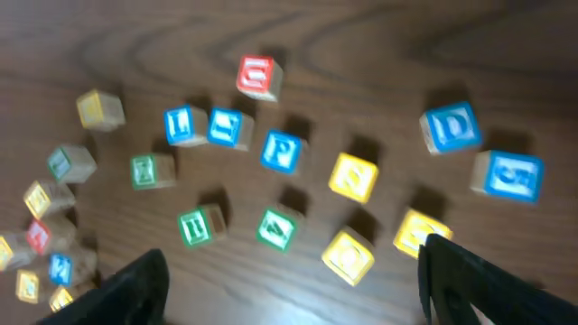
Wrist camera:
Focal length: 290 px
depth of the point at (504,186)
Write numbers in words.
twenty centimetres
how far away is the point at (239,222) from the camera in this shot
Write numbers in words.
twenty-nine centimetres
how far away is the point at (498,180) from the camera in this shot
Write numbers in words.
twenty centimetres
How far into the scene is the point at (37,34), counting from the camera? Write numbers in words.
thirty-eight centimetres
